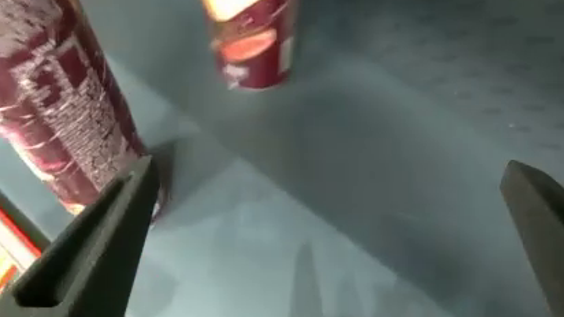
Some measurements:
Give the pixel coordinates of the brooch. No brooch visible
back can visible? Yep
What depth would a depth sensor at the camera report for the spot at pixel (112, 90) in inches? Around 9.9 inches
